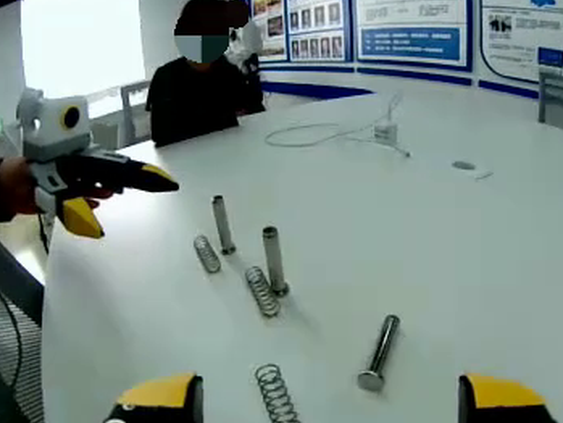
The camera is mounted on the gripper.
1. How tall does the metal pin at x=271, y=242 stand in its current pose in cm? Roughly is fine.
6 centimeters
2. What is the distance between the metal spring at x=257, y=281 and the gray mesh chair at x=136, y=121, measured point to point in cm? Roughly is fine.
177 centimeters
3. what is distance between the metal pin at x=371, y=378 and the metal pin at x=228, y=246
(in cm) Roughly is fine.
20 centimeters
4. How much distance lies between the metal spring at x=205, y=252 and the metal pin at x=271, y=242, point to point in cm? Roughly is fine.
10 centimeters
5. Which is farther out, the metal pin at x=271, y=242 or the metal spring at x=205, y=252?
the metal spring
